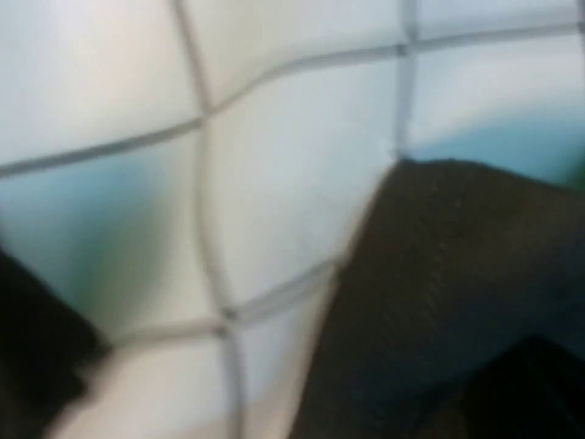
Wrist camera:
> what depth is the spot at pixel (x=390, y=267) at
It's roughly 10.3 cm from the lens.
> the depth at the spot at pixel (x=222, y=205)?
Roughly 10.3 cm.
> Camera distance of the spot at pixel (x=304, y=302)?
Close to 10.8 cm.
> From where this photo was taken, how far away is the spot at pixel (x=49, y=281)?
Somewhere near 10.2 cm.
> How far would I have to move to get from the spot at pixel (x=49, y=281) to the spot at pixel (x=400, y=121) in a straight line?
Somewhere around 7.3 cm.
> Find the distance between the spot at pixel (x=399, y=144) and the camera.
It's roughly 11.0 cm from the lens.
> Taking depth into account, what's the distance between the spot at pixel (x=304, y=302) and the spot at pixel (x=222, y=205)?
My estimate is 2.5 cm.
